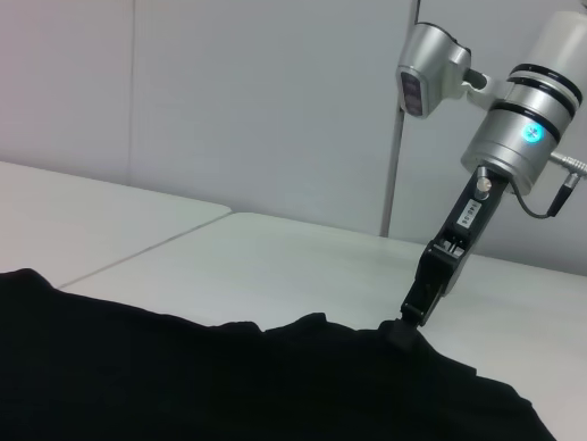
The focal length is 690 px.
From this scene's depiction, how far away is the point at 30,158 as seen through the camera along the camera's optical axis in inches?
40.25

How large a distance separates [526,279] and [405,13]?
32.7 cm

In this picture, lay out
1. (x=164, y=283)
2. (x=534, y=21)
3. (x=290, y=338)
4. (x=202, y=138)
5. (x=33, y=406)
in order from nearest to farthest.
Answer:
(x=33, y=406) < (x=290, y=338) < (x=164, y=283) < (x=534, y=21) < (x=202, y=138)

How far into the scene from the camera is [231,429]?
0.400m

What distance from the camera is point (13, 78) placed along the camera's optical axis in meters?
0.999

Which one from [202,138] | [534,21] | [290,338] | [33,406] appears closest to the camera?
[33,406]

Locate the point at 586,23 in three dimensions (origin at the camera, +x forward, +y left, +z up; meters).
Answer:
(0.500, -0.211, 0.142)

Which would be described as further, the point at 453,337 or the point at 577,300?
the point at 577,300

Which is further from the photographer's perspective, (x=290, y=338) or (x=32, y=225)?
(x=32, y=225)

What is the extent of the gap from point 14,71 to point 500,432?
2.789ft

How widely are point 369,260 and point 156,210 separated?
0.282m

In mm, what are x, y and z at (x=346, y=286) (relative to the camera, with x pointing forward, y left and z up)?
(665, -51, -64)

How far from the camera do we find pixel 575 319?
64.3cm

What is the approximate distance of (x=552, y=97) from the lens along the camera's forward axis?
0.495 metres

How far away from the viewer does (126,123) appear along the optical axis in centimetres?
95.4

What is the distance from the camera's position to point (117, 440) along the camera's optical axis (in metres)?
0.384

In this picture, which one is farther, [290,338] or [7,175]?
[7,175]

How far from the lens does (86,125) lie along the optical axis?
97.7 centimetres

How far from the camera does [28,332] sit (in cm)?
49.5

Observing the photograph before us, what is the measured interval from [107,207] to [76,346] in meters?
0.396

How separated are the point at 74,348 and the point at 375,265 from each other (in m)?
0.354

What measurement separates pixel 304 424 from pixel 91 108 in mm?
686

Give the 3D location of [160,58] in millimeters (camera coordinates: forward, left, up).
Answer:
(913, 175, 214)
